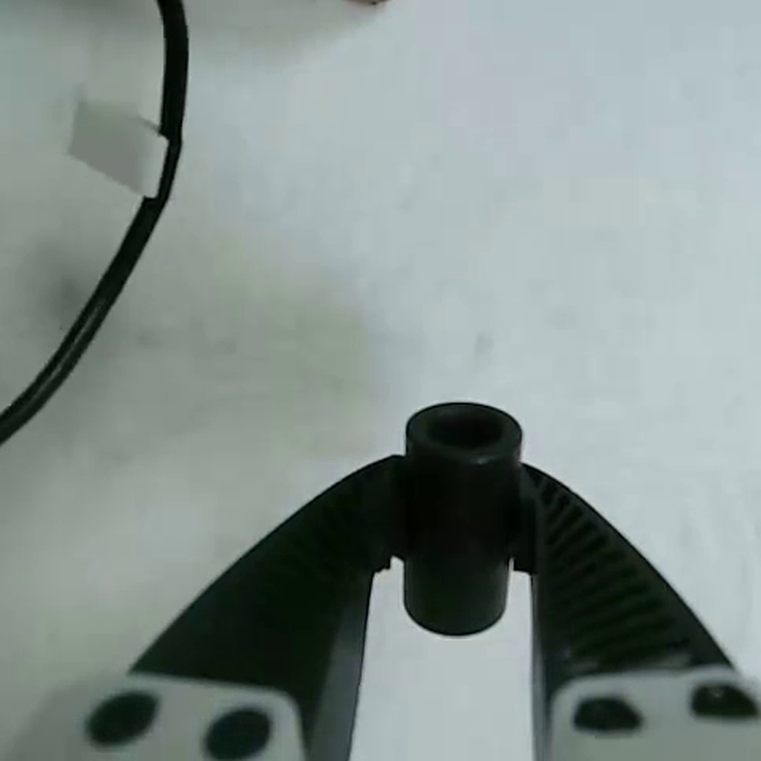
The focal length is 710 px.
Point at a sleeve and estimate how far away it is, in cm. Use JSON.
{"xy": [462, 474], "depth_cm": 11.5}
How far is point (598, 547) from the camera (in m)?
0.108
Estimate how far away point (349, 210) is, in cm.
18.1
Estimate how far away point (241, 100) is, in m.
0.181
